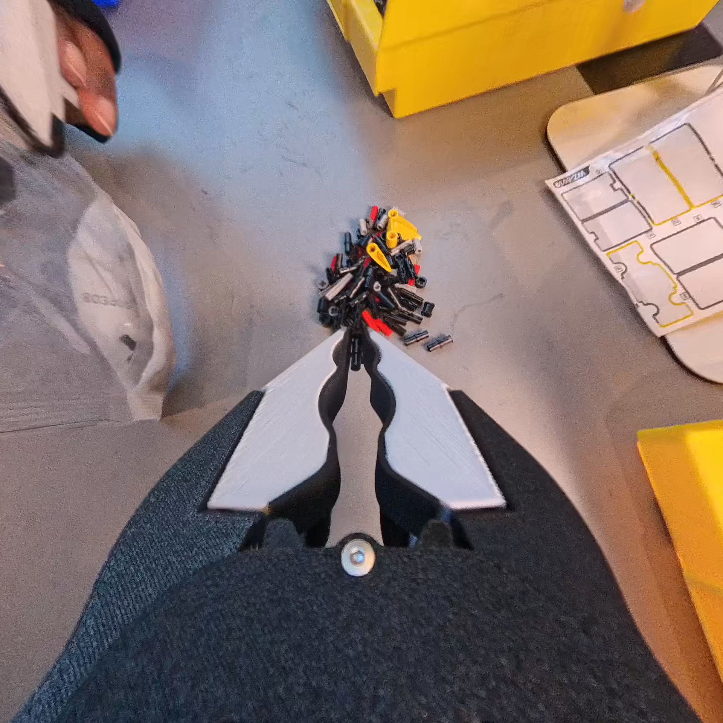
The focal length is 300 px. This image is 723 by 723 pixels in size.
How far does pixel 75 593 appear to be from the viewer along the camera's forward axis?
0.548 feet

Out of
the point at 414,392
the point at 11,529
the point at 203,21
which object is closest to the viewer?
the point at 414,392

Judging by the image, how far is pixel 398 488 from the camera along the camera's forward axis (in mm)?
69

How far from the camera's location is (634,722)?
0.036 meters

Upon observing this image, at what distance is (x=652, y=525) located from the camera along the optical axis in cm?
16.4

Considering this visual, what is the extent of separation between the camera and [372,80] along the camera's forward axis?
209mm

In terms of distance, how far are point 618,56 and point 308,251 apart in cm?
30.1

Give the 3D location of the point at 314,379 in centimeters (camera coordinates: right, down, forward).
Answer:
(-1.6, 0.6, 10.0)

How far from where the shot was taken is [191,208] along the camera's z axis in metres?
0.228

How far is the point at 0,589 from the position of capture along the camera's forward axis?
0.169 metres

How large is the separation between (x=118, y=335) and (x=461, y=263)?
0.648ft

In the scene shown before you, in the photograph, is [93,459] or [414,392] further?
[93,459]

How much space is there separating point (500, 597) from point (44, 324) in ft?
0.480

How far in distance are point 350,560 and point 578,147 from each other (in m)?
0.301

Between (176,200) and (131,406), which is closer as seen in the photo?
(131,406)

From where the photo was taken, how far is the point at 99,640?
0.149 feet

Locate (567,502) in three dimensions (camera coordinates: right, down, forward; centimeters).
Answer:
(4.4, 3.0, 6.5)
